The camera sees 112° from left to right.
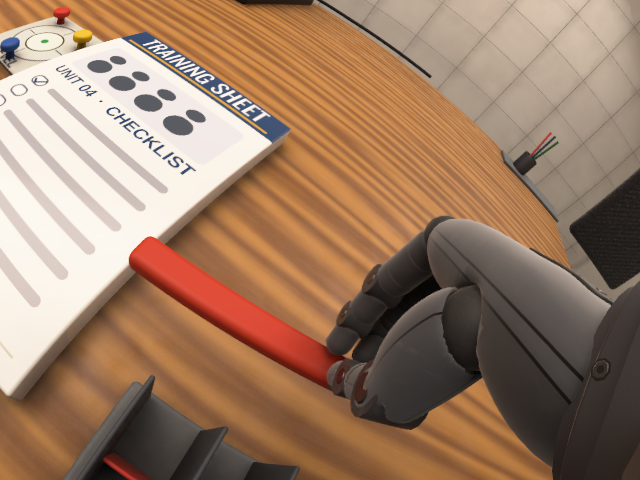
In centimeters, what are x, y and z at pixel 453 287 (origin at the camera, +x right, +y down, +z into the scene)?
(4.0, 1.4, 9.2)

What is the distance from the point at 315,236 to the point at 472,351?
0.993ft

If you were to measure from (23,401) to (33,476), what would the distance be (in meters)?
0.053

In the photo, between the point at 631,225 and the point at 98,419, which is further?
the point at 631,225

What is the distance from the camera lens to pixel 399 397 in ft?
0.298

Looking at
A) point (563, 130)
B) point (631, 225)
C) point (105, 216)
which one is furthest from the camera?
point (563, 130)

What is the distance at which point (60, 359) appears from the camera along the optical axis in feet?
0.567

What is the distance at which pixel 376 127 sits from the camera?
63.3 centimetres

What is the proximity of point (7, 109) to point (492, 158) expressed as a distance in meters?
1.265

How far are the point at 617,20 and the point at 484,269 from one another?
7.960 feet

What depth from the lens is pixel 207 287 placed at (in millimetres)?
164

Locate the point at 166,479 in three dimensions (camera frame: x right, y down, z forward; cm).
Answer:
(-10.2, 16.0, 16.2)

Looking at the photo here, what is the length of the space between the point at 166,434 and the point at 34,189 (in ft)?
0.716

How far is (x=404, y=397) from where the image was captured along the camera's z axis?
3.53 inches

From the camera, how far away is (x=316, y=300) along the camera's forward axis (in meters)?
0.322

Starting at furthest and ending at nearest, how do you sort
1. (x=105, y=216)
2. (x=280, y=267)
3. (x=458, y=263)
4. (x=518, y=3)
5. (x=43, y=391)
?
(x=518, y=3) > (x=280, y=267) > (x=105, y=216) > (x=43, y=391) > (x=458, y=263)

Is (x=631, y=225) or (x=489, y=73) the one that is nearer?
(x=631, y=225)

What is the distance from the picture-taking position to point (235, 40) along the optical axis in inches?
22.43

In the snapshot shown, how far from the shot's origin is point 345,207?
0.430m

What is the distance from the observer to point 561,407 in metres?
0.043

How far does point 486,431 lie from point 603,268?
1.367m

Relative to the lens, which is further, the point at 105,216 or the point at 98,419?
the point at 105,216

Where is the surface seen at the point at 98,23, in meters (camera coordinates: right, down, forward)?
(-0.388, -0.379, 0.395)
